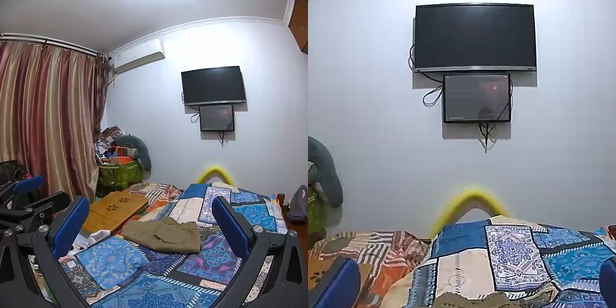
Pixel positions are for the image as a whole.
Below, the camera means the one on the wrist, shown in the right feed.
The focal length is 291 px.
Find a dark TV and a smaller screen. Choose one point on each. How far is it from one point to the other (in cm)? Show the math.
Dark TV: at (474, 36), depth: about 158.3 cm
Smaller screen: at (476, 98), depth: about 164.8 cm
Difference across the image: about 37.4 cm
Depth difference = 164.8 - 158.3 = 6.5 cm
Distance = sqrt(difference across the image^2 + depth difference^2) = sqrt(37.4^2 + 6.5^2) = 38.0 cm
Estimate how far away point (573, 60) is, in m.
1.700
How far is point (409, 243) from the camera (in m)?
1.196
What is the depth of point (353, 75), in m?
1.653
